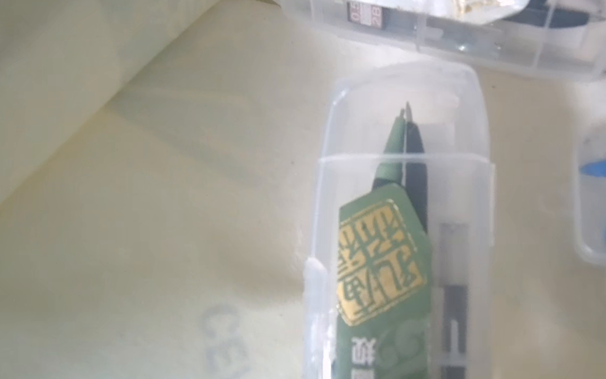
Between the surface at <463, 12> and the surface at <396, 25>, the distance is 0.024 meters.
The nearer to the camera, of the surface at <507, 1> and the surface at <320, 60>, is the surface at <507, 1>.
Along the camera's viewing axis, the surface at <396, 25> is 0.130 meters out.
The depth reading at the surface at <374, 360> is 0.071 meters.
